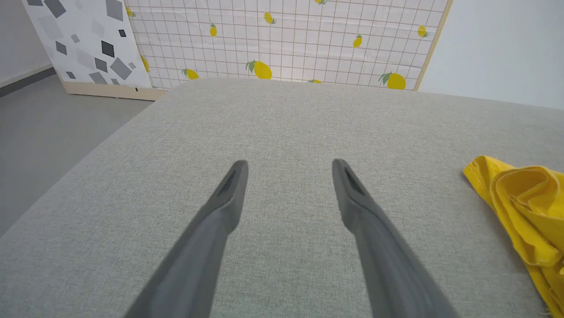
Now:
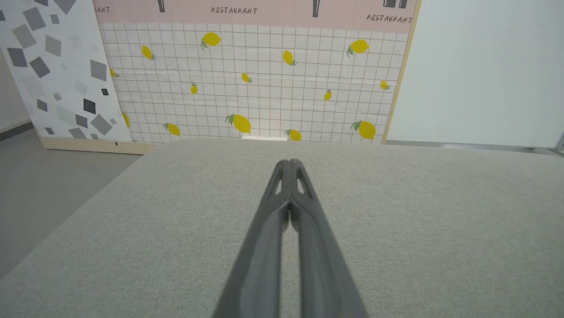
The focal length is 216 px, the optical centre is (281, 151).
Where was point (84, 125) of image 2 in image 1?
[104, 69]
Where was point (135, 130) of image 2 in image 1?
[155, 75]
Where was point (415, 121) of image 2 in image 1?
[449, 77]
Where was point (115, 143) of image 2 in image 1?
[135, 89]
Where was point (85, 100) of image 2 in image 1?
[103, 43]
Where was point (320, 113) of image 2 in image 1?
[347, 62]
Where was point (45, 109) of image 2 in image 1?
[64, 52]
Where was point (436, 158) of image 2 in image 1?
[480, 106]
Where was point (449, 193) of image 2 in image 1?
[495, 138]
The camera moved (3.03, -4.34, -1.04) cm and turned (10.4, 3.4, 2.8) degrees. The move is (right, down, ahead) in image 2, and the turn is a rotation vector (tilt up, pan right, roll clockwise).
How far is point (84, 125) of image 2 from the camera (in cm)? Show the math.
In image 1: (104, 69)
Lens distortion: too large to triangulate
Estimated depth ≈ 106.9 cm
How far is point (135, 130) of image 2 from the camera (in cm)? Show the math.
In image 1: (155, 75)
Lens distortion: small
Corrected for the turn = (155, 75) rotated by (-10.4, -3.4, -2.8) degrees = (141, 121)
Disparity in y = 121 - 130 = -9 px, too small to triangulate
Estimated depth ≈ 106.2 cm
